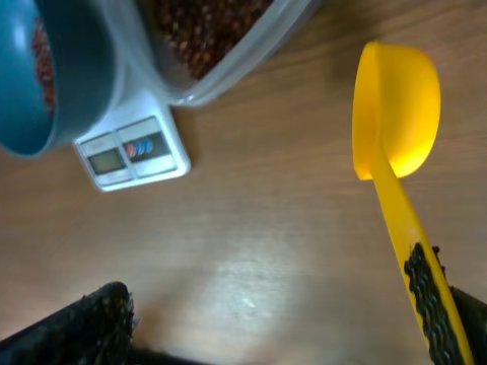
| the scale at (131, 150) left/right from fingers (cm; use signs: + is left) | +16.4 |
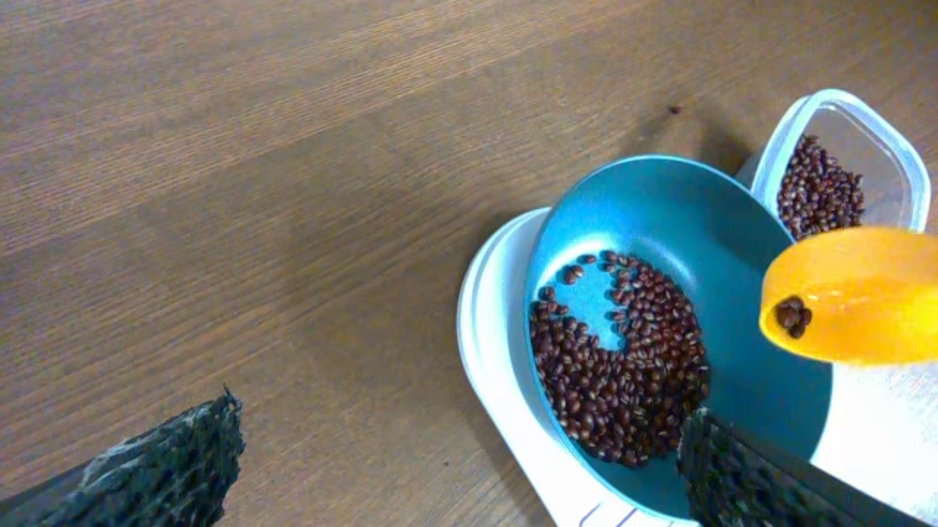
| the teal bowl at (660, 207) left/right from fingers (cm; use signs: + is left) | -10.9 |
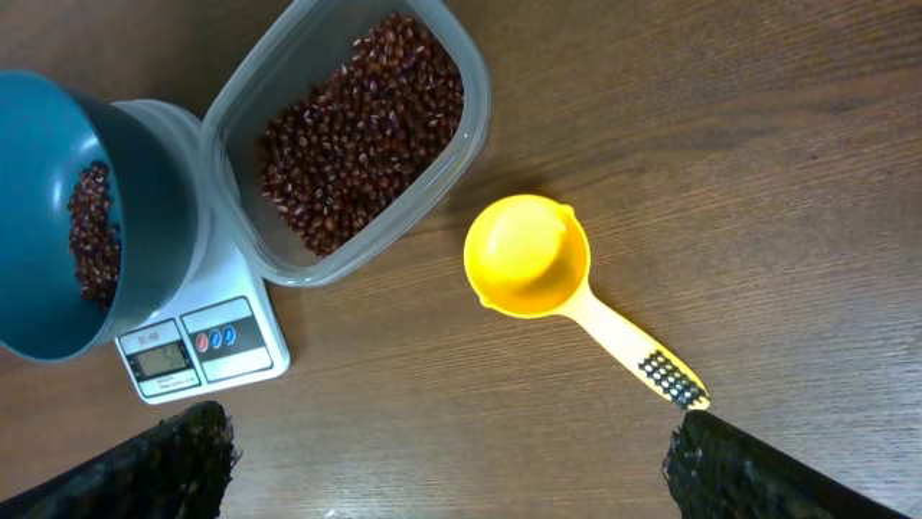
| the container at (303, 49) left/right from fingers (cm; count left as positive) | +8.2 |
